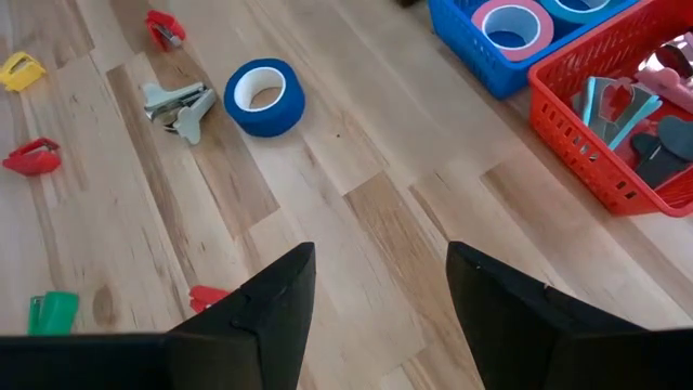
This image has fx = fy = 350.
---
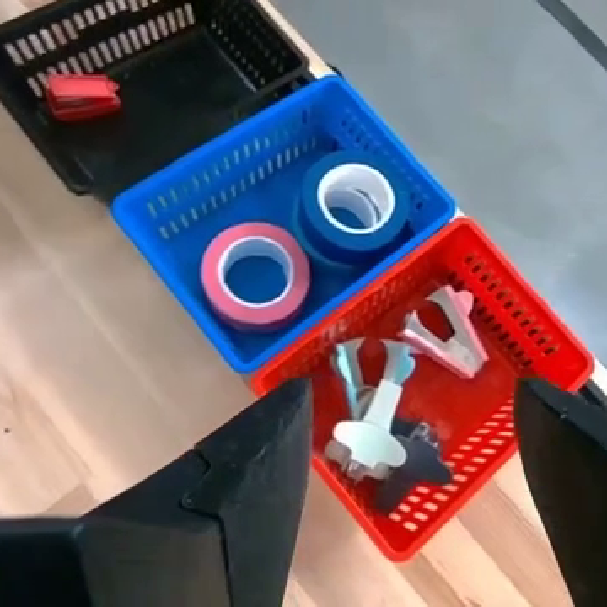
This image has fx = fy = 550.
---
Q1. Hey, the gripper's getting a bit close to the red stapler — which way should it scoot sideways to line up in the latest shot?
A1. Left.

